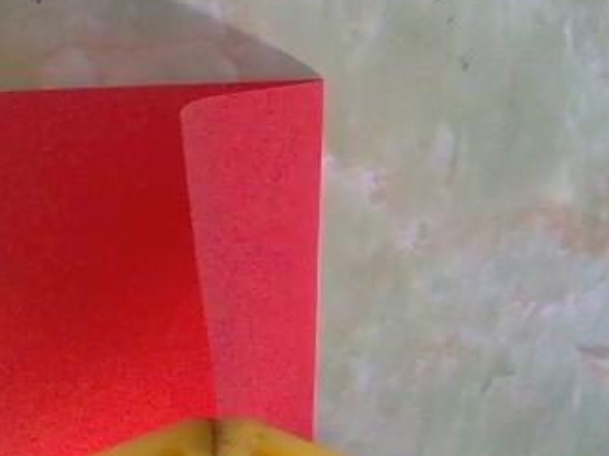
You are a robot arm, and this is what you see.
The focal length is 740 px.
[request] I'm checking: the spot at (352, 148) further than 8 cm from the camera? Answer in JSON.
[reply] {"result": true}
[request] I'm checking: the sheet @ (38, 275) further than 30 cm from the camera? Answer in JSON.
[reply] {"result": false}
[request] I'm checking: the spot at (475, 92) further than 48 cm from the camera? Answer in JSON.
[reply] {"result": false}
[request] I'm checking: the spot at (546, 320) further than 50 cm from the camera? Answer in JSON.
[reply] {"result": false}
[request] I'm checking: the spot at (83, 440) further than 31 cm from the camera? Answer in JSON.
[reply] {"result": false}
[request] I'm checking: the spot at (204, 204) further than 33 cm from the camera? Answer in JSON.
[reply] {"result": false}
